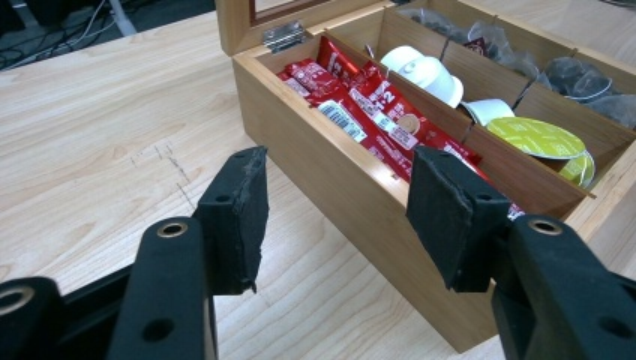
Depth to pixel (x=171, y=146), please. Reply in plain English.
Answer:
The range from the camera to pixel (x=171, y=146) is 274mm.
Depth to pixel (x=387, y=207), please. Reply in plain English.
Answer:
The range from the camera to pixel (x=387, y=207) is 168mm.
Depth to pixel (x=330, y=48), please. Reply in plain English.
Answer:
The range from the camera to pixel (x=330, y=48) is 251mm.
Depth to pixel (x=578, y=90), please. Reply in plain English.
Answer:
The range from the camera to pixel (x=578, y=90) is 230mm.
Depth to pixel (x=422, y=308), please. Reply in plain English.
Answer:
The range from the camera to pixel (x=422, y=308) is 189mm.
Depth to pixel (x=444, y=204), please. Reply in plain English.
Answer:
The range from the camera to pixel (x=444, y=204) is 87mm.
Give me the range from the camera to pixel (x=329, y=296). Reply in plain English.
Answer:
Measured from the camera, pixel (x=329, y=296) is 200mm away.
